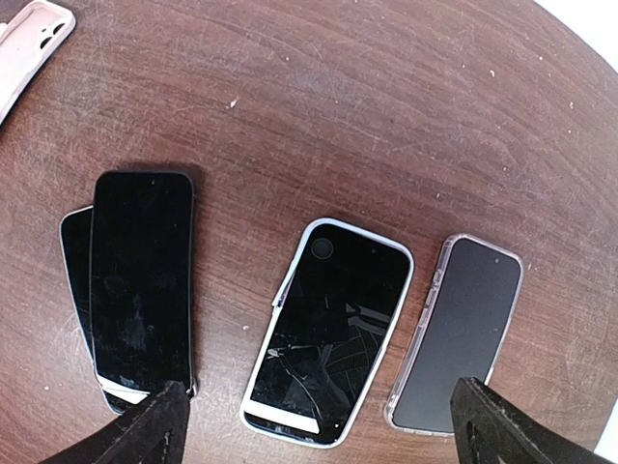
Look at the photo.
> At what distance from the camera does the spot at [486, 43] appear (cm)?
24.3 cm
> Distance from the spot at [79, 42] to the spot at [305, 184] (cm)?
23.6 cm
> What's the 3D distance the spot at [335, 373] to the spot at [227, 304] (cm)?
8.4 cm
